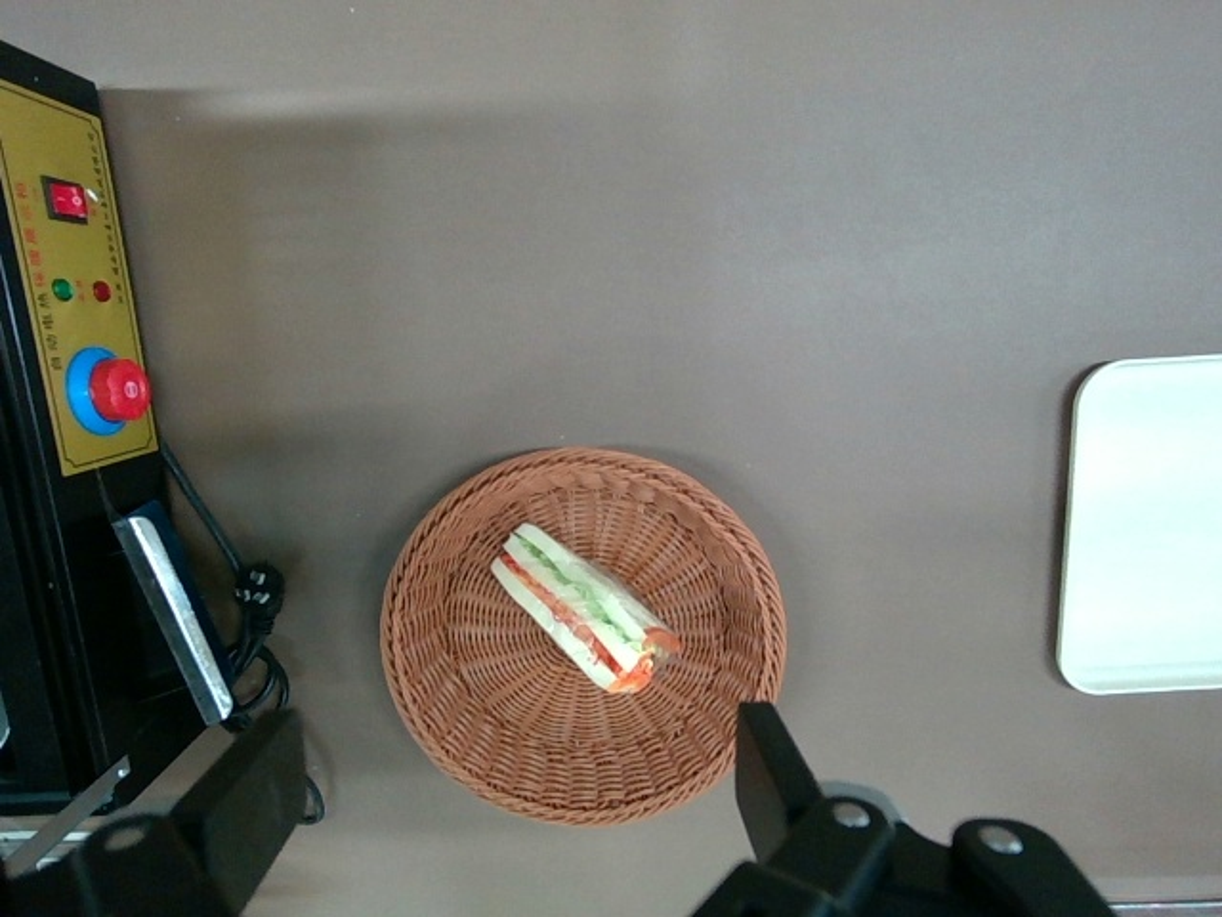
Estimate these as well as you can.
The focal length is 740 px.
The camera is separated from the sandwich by 0.484 m.
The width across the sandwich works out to 0.055 m.
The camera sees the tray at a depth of 0.566 m.
